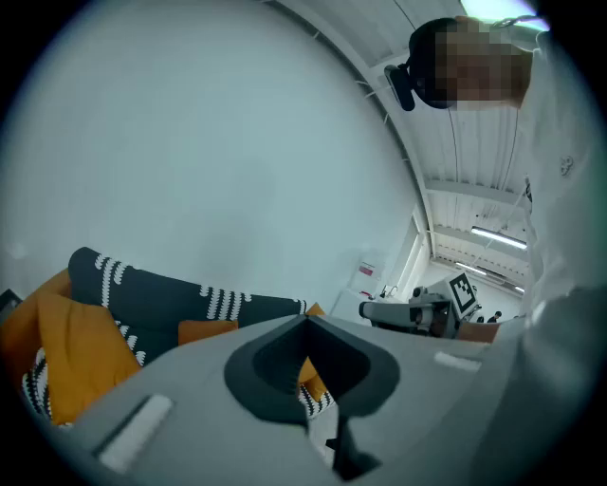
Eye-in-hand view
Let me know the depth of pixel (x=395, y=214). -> 1.73 m
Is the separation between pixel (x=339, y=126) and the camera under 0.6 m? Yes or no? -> no
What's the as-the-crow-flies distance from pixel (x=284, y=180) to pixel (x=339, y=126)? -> 0.70 m
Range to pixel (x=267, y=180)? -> 0.77 m
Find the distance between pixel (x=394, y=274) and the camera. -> 2.59 m
